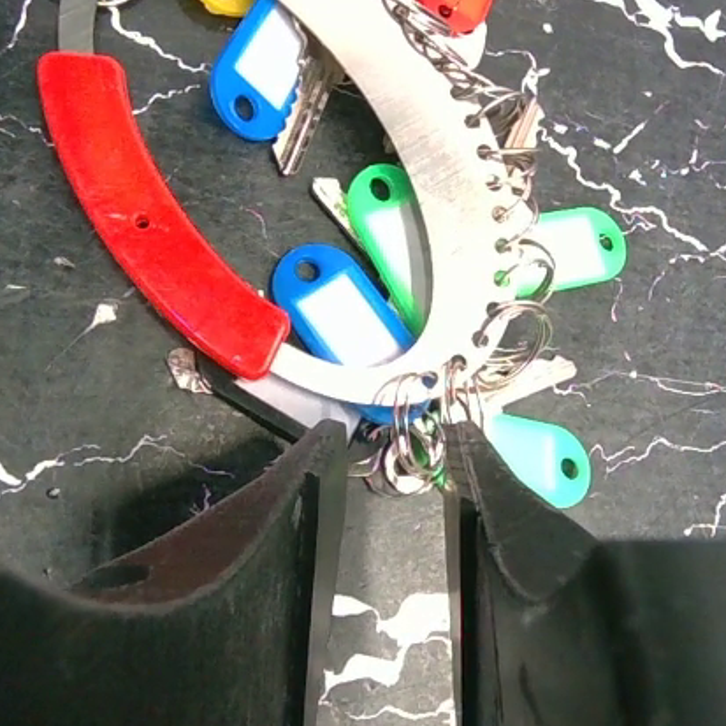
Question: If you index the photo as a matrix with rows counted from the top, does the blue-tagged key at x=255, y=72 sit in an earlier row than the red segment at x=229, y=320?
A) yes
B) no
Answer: A)

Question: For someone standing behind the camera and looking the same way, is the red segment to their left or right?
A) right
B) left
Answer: B)

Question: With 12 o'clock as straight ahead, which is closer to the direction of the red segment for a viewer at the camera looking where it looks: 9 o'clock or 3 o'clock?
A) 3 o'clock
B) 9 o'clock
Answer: B)

